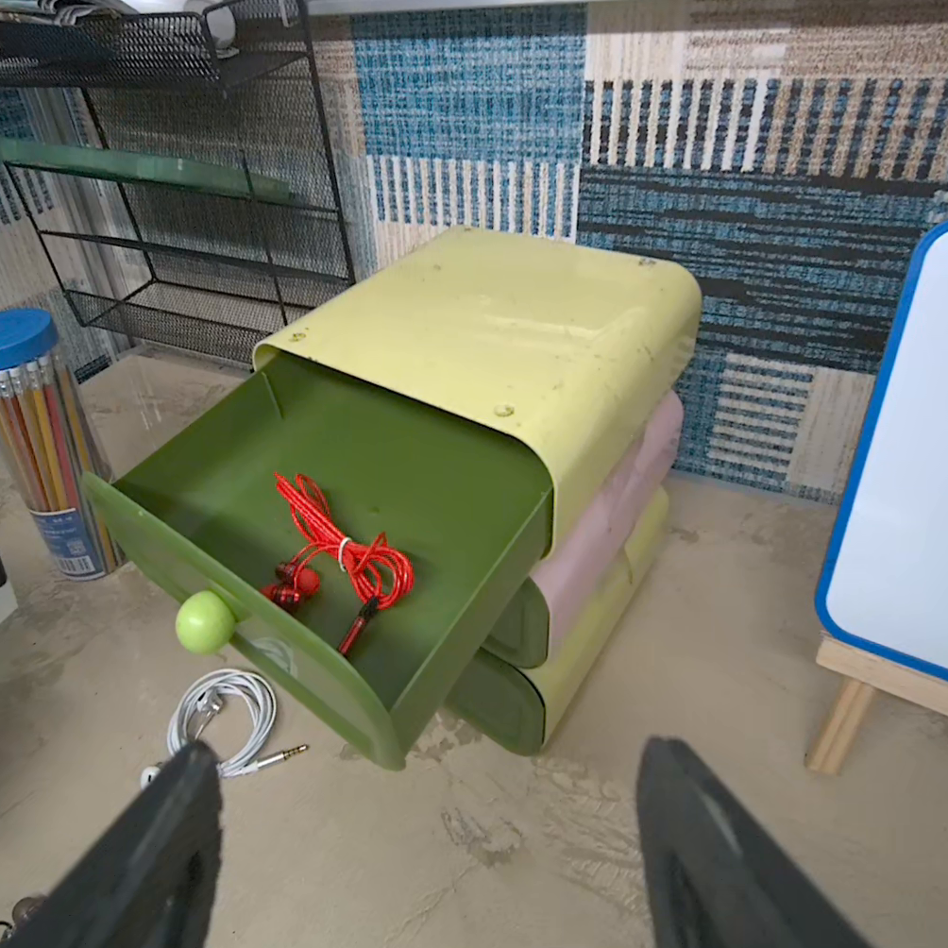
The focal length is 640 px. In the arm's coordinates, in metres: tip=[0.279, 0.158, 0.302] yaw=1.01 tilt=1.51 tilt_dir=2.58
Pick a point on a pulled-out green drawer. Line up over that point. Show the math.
Pulled-out green drawer: at (223, 483)
Where the gripper would land: below the image
Offset right in the image ≈ -0.133 m
Offset up in the image ≈ 0.249 m
Image right, in the arm's axes = (cos(yaw), sin(yaw)) = (cos(1.01), sin(1.01)) = (0.532, 0.847)
Image up, in the arm's axes = (-sin(yaw), cos(yaw)) = (-0.847, 0.532)
Move = offset right × image right + offset up × image up = -0.133 × (0.532, 0.847) + 0.249 × (-0.847, 0.532) = (-0.282, 0.020) m
New position = tip + move = (0.279, 0.158) + (-0.282, 0.020) = (-0.003, 0.178) m
Length of the move = √((-0.282)² + 0.020²) = 0.283 m
Lined up before the move (within 0.02 m)? 0.283 ≥ 0.02, so no
